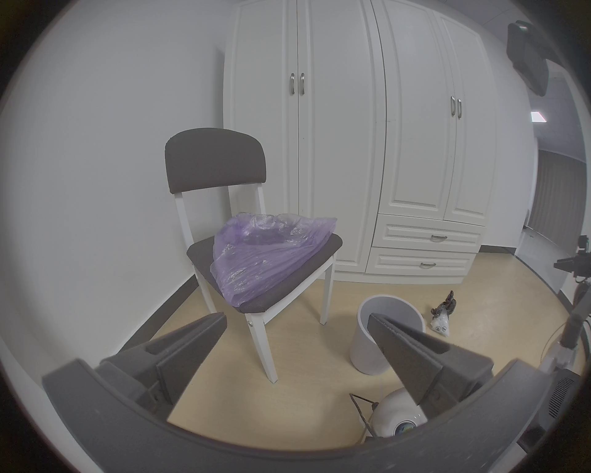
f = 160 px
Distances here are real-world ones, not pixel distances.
distance between point (293, 370) and point (372, 229):
73 centimetres
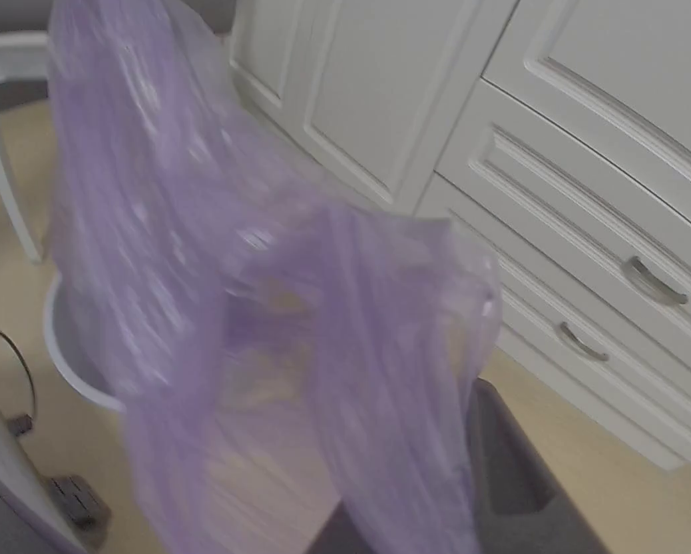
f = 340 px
distance between point (606, 329) and point (641, 203):
23 centimetres
